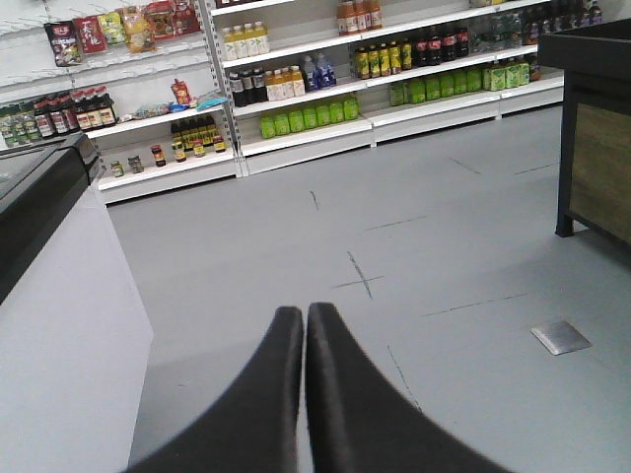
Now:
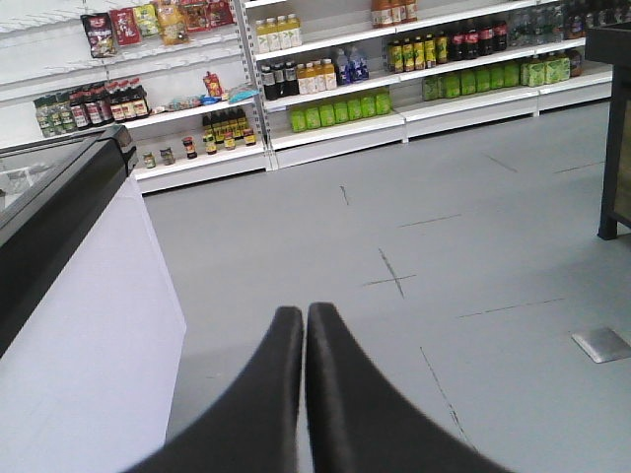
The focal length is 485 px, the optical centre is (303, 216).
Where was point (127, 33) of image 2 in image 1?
[92, 42]
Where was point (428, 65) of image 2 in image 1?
[393, 71]
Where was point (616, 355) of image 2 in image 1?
[572, 347]
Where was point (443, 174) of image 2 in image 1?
[409, 178]
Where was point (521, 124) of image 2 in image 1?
[483, 127]
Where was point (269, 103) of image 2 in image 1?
[238, 110]
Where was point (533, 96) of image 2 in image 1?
[495, 100]
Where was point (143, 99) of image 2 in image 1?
[110, 107]
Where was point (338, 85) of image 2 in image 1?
[306, 91]
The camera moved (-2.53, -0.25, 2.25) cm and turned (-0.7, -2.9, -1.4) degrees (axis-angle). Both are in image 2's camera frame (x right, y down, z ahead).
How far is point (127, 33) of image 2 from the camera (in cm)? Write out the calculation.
Match in image 1: (92, 42)
Lens distortion: small
Without the rotation = (92, 42) rotated by (0.7, 2.9, 1.4) degrees = (124, 34)
Parallax in x = 124 - 127 = -3 px, too small to triangulate
Depth ≈ 318.0 cm
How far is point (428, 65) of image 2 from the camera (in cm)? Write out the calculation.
Match in image 1: (393, 71)
Lens distortion: small
Without the rotation = (393, 71) rotated by (0.7, 2.9, 1.4) degrees = (423, 65)
Parallax in x = 423 - 428 = -5 px, too small to triangulate
Depth ≈ 325.9 cm
